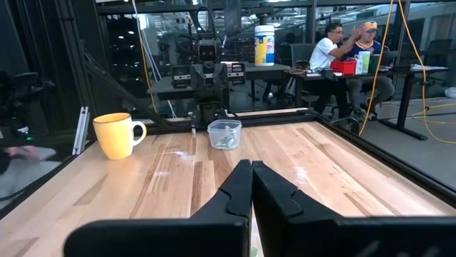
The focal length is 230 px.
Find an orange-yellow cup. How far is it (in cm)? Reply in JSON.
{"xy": [117, 135], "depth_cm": 55.4}
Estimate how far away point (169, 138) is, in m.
0.715
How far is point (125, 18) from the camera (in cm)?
315.6
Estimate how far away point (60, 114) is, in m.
0.796
